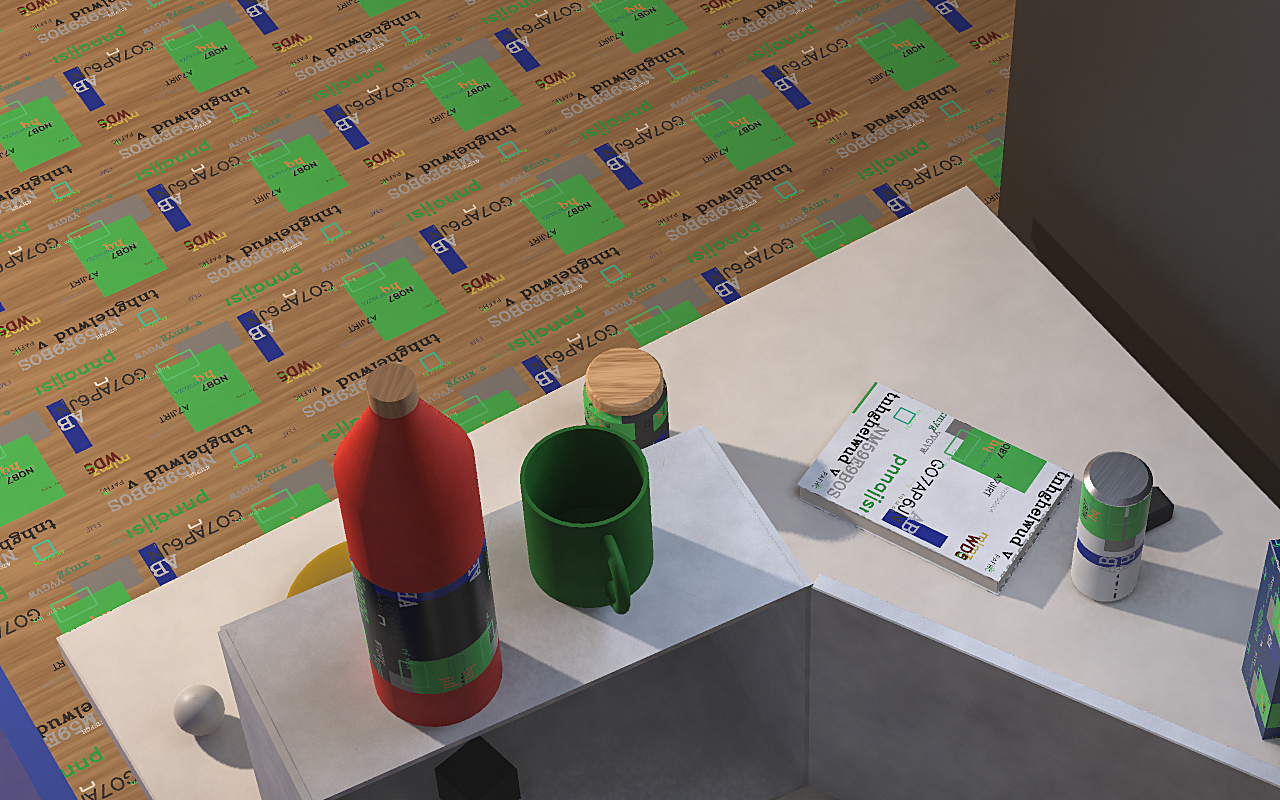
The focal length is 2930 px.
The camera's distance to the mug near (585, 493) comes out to 2.06 m.
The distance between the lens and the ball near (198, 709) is 2.26 m.
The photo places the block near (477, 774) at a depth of 2.19 m.
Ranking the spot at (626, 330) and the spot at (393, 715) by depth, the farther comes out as the spot at (626, 330).
